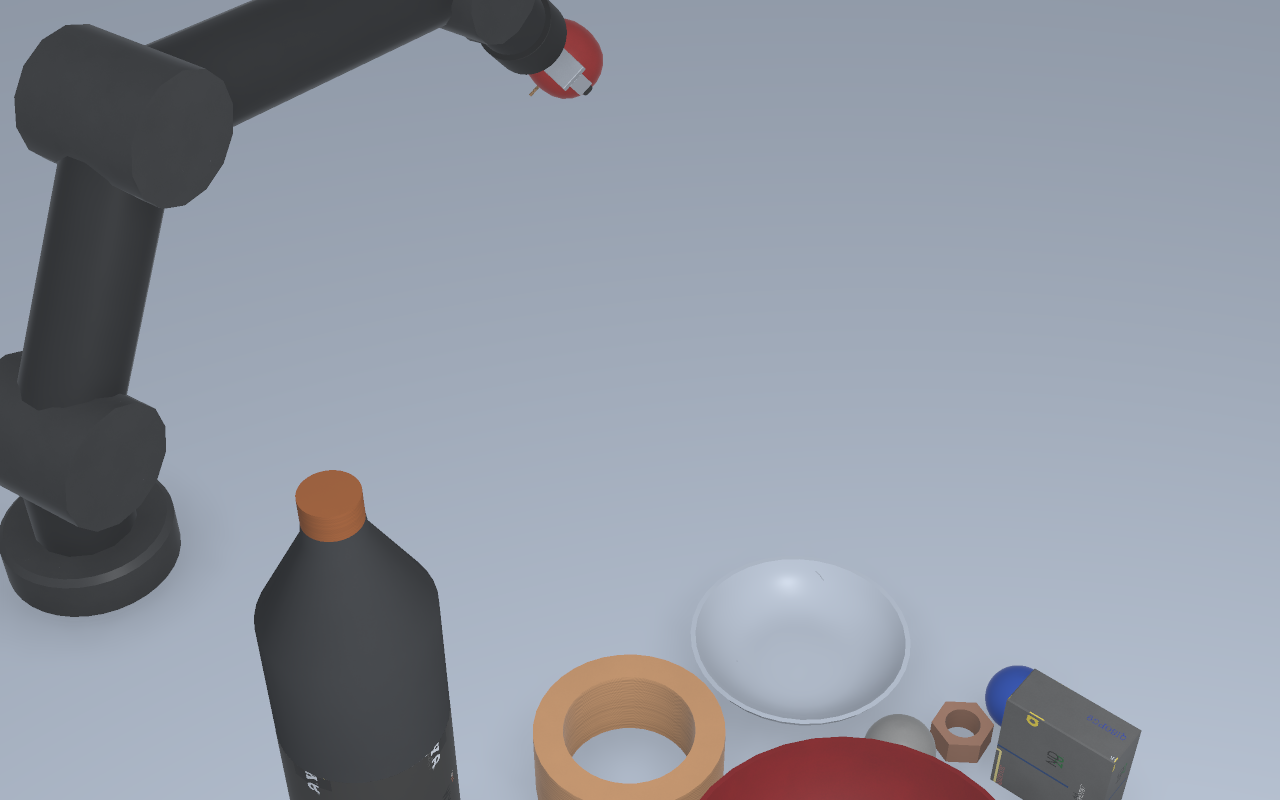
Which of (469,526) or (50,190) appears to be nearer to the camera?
(469,526)

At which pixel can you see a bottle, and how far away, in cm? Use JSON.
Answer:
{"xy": [355, 658], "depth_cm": 86.3}

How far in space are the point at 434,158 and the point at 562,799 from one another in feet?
2.26

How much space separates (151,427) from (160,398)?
19.6 centimetres

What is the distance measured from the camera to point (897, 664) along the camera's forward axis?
114.4cm

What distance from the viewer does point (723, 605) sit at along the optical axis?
1185 mm

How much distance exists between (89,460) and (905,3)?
0.95m

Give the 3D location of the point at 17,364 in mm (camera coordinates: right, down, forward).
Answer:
(-383, -22, 1156)

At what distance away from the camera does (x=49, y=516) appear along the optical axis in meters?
1.17

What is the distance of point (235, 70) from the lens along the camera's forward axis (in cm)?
113.1

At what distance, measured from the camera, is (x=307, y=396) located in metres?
1.36

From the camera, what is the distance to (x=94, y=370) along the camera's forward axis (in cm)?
112.5

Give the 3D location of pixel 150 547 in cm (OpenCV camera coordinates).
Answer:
(-31.2, 9.4, 119.8)

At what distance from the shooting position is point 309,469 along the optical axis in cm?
130.0

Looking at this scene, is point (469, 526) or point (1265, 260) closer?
point (469, 526)

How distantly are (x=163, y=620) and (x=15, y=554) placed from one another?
0.335 ft

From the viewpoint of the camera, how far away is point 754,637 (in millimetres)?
1183

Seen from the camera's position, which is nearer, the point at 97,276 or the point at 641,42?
the point at 97,276
